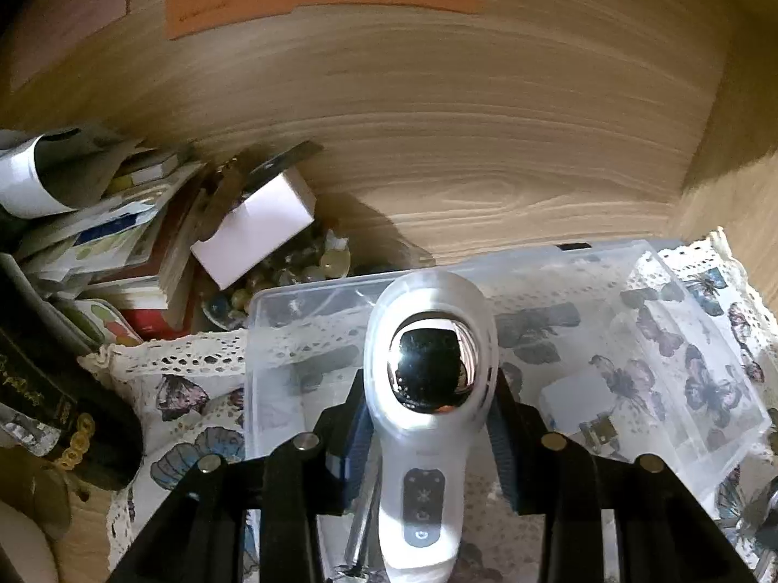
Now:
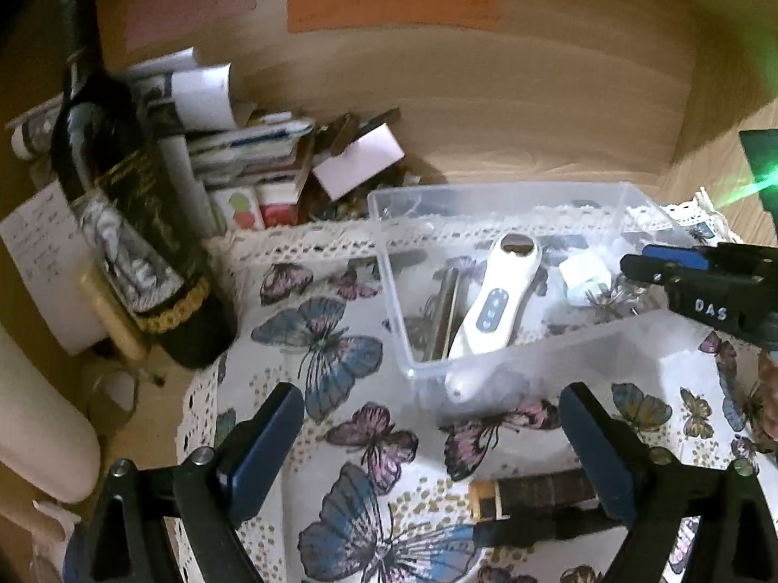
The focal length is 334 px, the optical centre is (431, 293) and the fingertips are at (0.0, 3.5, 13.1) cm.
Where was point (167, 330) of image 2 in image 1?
[67, 469]
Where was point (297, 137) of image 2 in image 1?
[144, 224]
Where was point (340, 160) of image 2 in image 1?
[225, 236]
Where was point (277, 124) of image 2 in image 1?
[139, 191]
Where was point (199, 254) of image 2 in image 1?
[73, 385]
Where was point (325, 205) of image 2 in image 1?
[217, 292]
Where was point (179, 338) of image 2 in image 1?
[85, 467]
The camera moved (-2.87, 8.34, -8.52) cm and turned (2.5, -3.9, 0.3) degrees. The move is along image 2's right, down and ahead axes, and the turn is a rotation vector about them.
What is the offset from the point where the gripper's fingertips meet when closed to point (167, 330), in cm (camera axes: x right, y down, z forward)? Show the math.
Same point in image 1: (67, 469)
Lens distortion: too large to triangulate
Estimated depth ~ 17.2 cm
Right of the camera ~ -17.9 cm
Down from the camera ~ 2.5 cm
From the fingertips = (right, down, depth) - fingertips = (-17.9, 2.5, 17.2) - (0.0, 3.5, 13.1) = (-17.9, -1.0, 4.1) cm
Is that point where the fingertips would close? no
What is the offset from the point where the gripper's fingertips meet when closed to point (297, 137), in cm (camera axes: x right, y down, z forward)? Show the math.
Same point in image 1: (144, 224)
Lens distortion: too large to triangulate
Estimated depth ~ 20.2 cm
Right of the camera ~ -9.4 cm
Down from the camera ~ -11.0 cm
From the fingertips = (right, down, depth) - fingertips = (-9.4, -11.0, 20.2) - (0.0, 3.5, 13.1) = (-9.4, -14.5, 7.1) cm
Is that point where the fingertips would close? no
